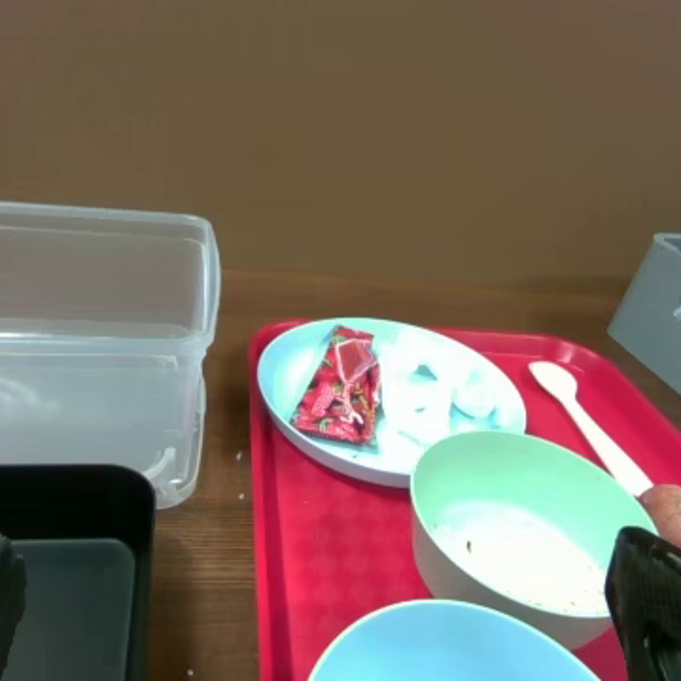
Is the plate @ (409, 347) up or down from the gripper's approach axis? For pointing at the plate @ (409, 347), the required vertical shift in the gripper's frame is down.
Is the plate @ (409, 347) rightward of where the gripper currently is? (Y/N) Y
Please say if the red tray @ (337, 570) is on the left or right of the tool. Pretty sure it's right.
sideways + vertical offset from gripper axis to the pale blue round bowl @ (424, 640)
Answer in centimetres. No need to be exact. You'd move 4 cm to the right and 14 cm down.
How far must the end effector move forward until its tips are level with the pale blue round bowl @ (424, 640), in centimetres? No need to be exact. 9 cm more.
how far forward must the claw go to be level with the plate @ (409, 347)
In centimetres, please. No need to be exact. The plate @ (409, 347): 36 cm.
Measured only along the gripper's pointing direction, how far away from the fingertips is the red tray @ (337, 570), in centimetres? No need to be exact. About 15 cm, forward only.
